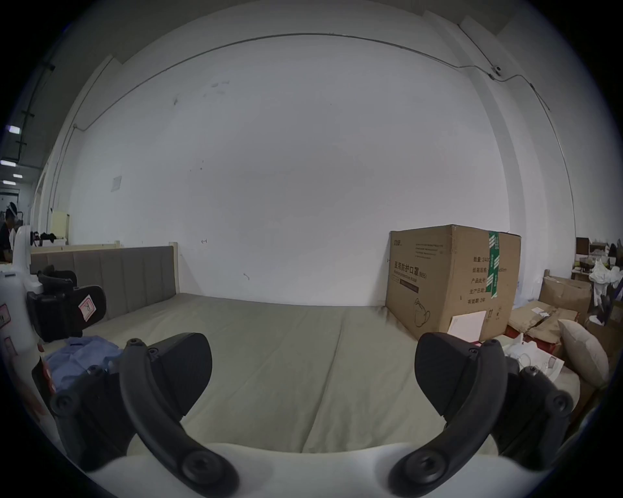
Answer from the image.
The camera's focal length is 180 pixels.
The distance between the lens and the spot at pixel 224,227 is 114.1 centimetres.
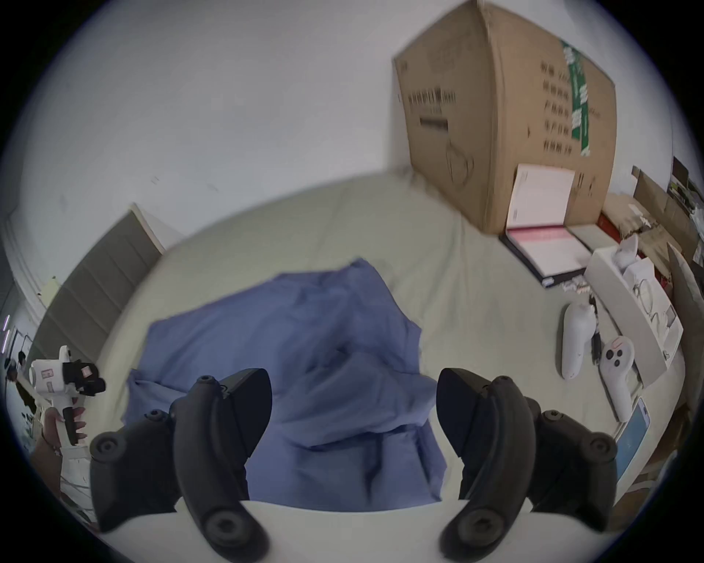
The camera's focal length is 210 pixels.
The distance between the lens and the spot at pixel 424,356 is 24.5 centimetres.
